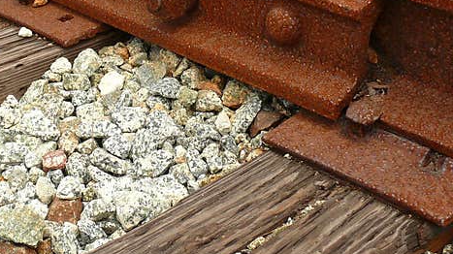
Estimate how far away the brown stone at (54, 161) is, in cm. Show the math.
Edge pixels: (41, 160), (67, 160)
True span ≈ 6.3 cm
Span in pixels = 67 − 41 = 26 px
Focal length ≈ 840 px
Distance from the camera = focal length × true span / span in pixels = 840 × 6.3 / 26 = 203.5 cm
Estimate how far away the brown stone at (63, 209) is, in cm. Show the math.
Edge pixels: (48, 210), (82, 210)
True span ≈ 8.0 cm
Span in pixels = 82 − 48 = 34 px
Distance from the camera = focal length × true span / span in pixels = 840 × 8.0 / 34 = 197.6 cm
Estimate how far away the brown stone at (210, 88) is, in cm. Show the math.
Edge pixels: (196, 86), (221, 91)
True span ≈ 7.1 cm
Span in pixels = √((221 − 196)² + (91 − 86)²) = 25 px
Distance from the camera = focal length × true span / span in pixels = 840 × 7.1 / 25 = 238.6 cm
